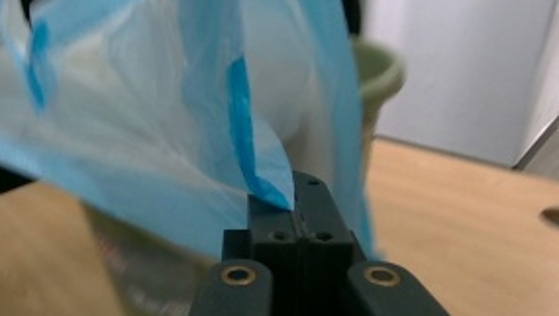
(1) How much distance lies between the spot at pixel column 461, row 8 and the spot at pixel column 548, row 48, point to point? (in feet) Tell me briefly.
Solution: roughly 1.1 ft
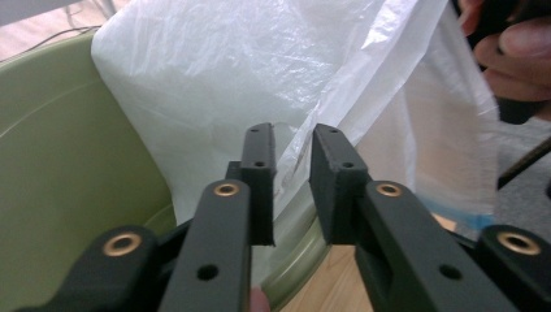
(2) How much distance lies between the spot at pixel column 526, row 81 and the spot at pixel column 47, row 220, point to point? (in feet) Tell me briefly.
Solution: roughly 1.1 ft
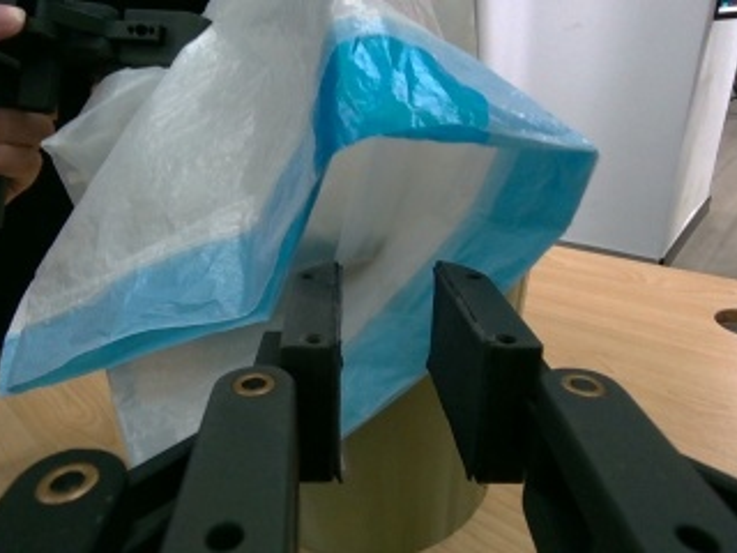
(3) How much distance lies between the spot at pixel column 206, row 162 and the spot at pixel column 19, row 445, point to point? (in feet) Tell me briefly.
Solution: roughly 1.1 ft
